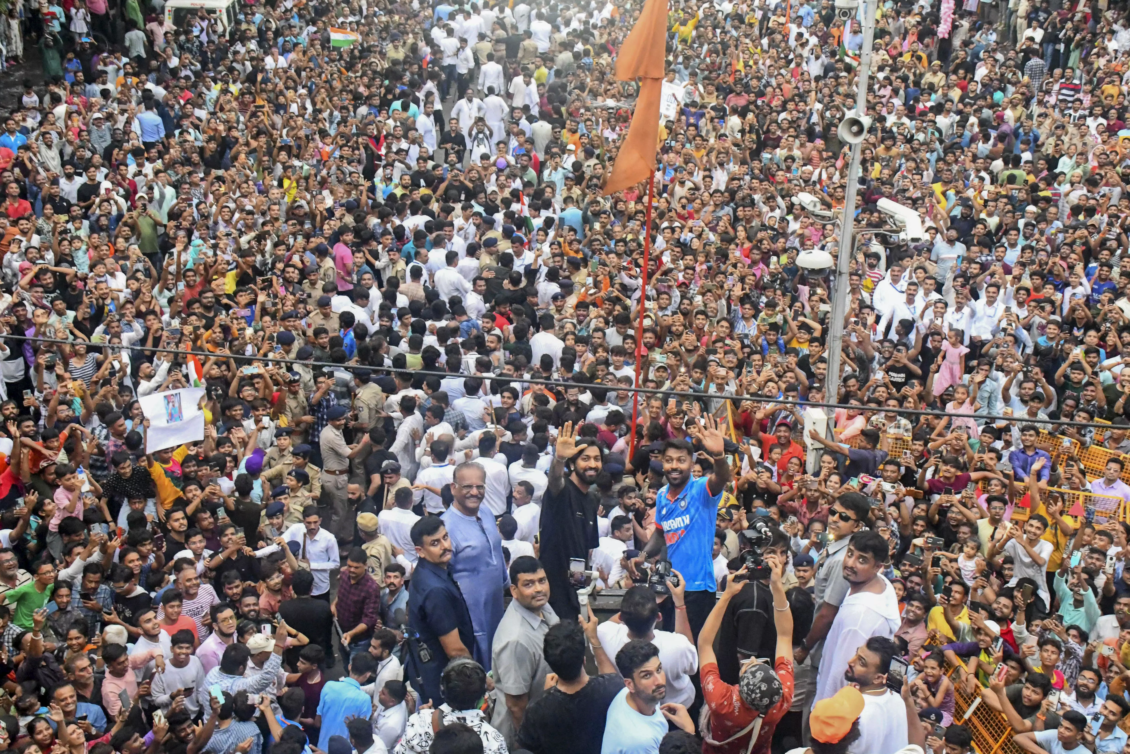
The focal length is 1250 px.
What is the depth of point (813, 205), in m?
10.45
